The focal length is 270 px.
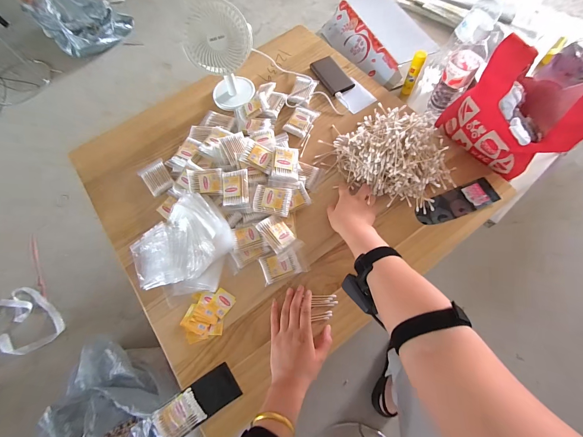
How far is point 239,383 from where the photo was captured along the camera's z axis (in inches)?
18.66

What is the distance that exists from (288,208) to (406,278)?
271mm

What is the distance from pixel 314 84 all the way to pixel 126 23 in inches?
62.91

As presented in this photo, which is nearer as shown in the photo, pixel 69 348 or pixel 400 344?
pixel 400 344

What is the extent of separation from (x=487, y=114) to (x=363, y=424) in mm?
923

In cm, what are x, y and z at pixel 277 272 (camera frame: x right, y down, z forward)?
(-2.8, 10.7, 52.7)

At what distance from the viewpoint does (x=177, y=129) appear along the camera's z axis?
2.342 feet

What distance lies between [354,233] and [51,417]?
3.167 feet

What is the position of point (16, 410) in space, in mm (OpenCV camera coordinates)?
(-1012, 706, 980)

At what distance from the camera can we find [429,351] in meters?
0.285

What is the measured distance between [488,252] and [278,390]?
3.624 ft

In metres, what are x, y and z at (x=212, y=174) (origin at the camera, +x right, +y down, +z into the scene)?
(-0.168, -0.094, 0.568)

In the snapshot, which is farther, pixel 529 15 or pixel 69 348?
pixel 69 348

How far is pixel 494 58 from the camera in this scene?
496 millimetres

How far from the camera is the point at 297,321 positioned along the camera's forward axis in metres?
0.472

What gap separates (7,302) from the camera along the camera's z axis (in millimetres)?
1098

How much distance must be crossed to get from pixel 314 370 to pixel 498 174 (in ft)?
1.834

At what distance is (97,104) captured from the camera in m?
1.413

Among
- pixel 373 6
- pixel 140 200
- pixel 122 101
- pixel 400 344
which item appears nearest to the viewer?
pixel 400 344

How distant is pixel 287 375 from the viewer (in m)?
0.436

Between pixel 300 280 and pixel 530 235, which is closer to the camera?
pixel 300 280

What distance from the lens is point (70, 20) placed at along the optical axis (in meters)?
1.563

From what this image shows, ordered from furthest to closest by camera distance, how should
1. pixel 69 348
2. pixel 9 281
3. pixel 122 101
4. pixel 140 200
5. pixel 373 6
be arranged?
1. pixel 122 101
2. pixel 9 281
3. pixel 69 348
4. pixel 373 6
5. pixel 140 200
